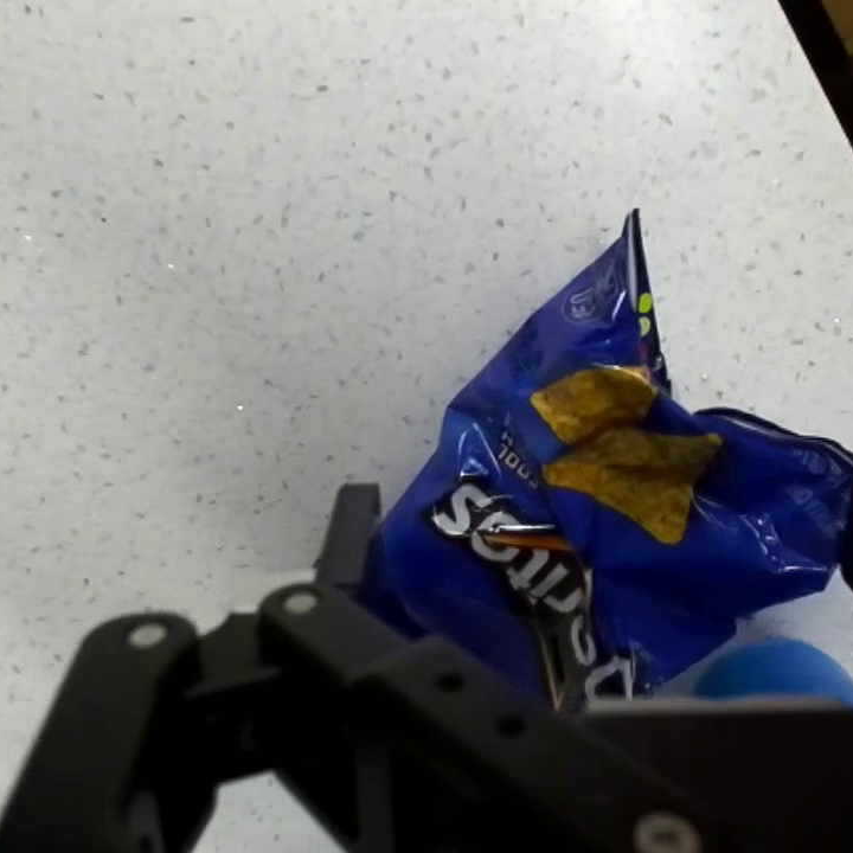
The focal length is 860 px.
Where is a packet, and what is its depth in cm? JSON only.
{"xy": [609, 519], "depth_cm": 23.3}
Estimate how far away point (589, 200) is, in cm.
25.0
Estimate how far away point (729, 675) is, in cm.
28.5
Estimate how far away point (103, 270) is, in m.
0.258
